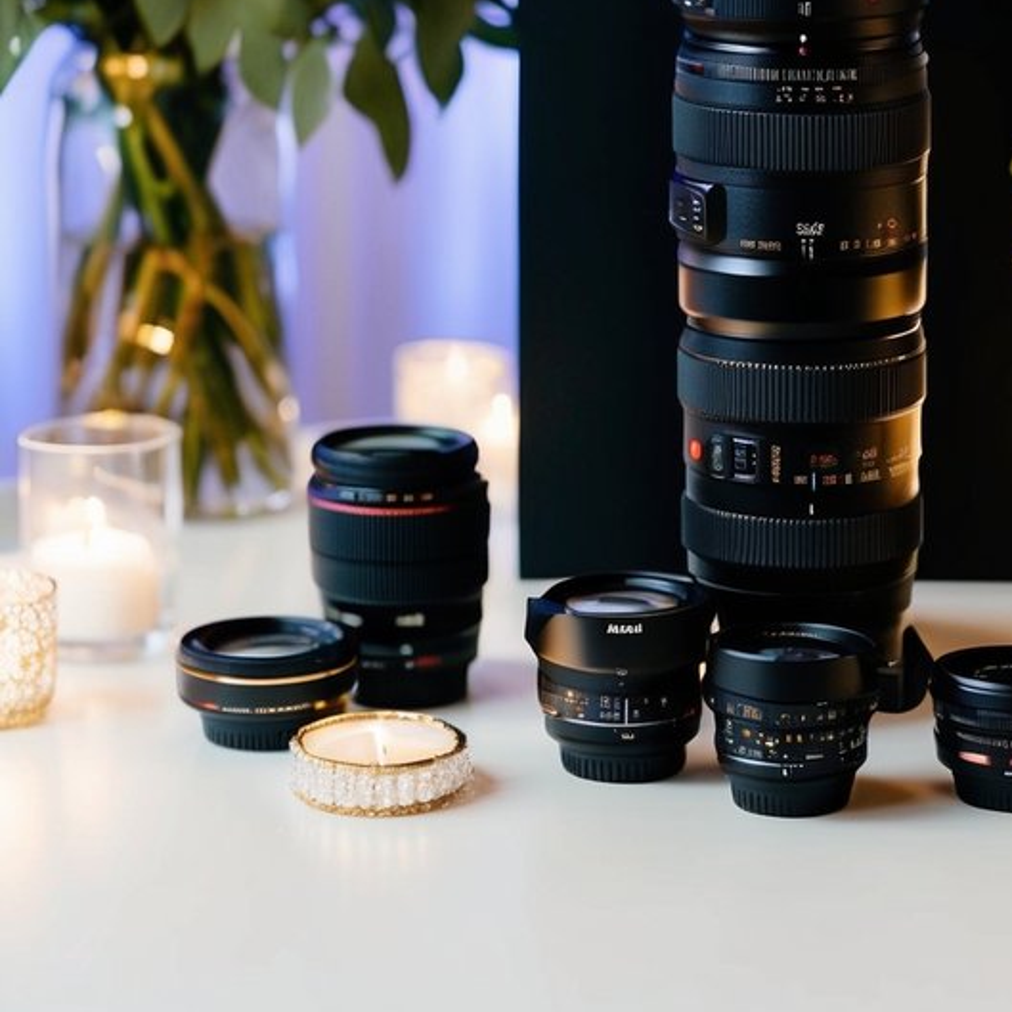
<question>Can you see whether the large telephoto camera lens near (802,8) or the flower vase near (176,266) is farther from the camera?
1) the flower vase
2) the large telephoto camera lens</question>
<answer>1</answer>
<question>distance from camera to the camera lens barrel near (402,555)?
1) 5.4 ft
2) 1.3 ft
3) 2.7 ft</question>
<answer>1</answer>
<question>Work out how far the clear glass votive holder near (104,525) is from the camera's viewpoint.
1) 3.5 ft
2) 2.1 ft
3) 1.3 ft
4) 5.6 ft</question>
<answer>4</answer>
